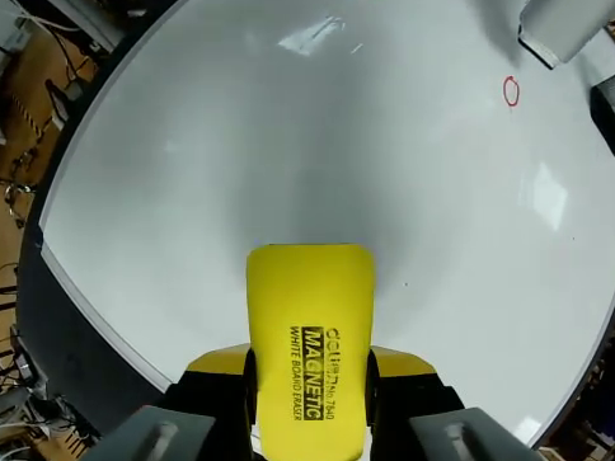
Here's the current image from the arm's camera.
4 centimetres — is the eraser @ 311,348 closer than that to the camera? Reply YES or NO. NO.
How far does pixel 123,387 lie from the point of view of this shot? I'd estimate 16.7 centimetres.
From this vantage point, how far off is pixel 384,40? Somewhere near 16.0 centimetres.
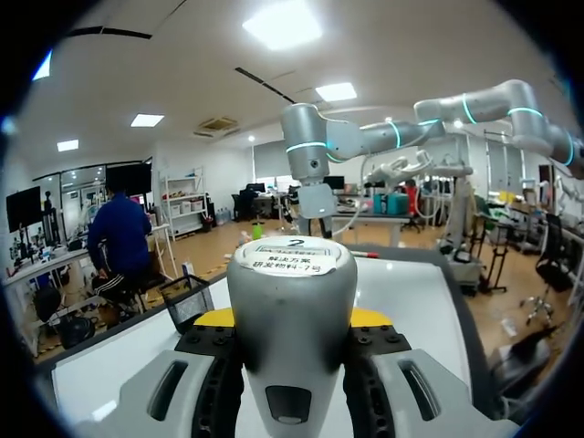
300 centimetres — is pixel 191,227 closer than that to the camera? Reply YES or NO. NO.
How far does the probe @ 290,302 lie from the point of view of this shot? I'd estimate 6.5 centimetres.
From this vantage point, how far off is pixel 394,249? Somewhere near 66.9 centimetres.
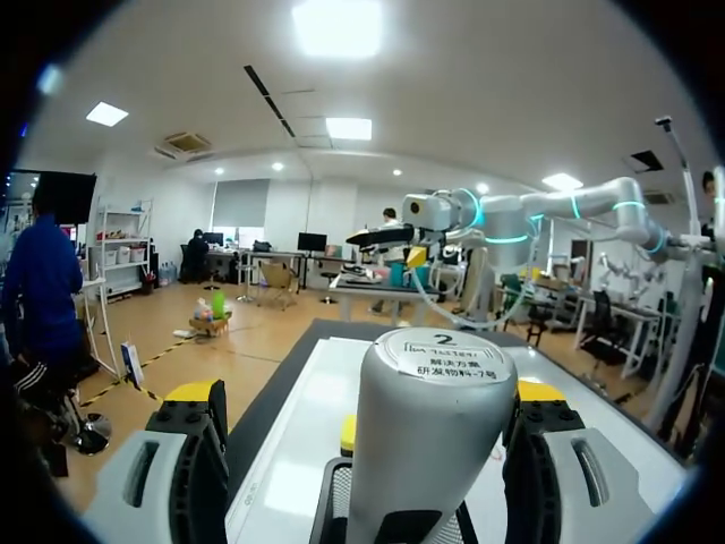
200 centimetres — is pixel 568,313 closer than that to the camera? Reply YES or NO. NO.
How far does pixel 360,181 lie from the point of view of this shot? I'd estimate 497.6 centimetres.
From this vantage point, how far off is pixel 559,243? Somewhere near 406.3 centimetres.
